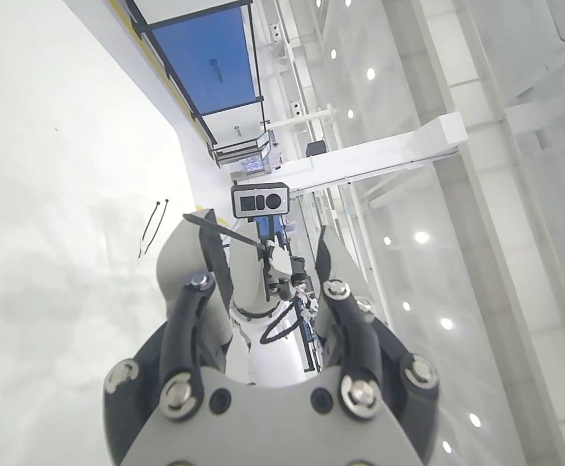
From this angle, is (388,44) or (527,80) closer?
(527,80)

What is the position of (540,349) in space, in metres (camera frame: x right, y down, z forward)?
(2.406, 1.082, 2.303)

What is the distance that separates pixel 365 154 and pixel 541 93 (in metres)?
1.557

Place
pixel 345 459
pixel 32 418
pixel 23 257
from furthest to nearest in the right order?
1. pixel 23 257
2. pixel 32 418
3. pixel 345 459

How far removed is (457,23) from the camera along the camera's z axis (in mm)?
2551

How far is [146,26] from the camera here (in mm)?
1806

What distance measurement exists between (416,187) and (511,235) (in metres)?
1.435

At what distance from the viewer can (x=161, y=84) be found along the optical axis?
7.324 feet

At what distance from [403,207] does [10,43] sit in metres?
4.384

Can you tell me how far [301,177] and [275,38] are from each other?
3108 millimetres

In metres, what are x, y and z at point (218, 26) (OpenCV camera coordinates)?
(-0.540, -1.750, 1.974)

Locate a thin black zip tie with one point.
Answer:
(156, 218)

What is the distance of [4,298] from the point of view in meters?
0.169

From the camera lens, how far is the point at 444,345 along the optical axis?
12.263 feet

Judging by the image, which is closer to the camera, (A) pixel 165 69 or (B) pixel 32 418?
(B) pixel 32 418

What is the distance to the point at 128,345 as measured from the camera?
29.8 cm

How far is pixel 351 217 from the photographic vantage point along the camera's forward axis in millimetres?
5203

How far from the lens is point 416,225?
12.427 ft
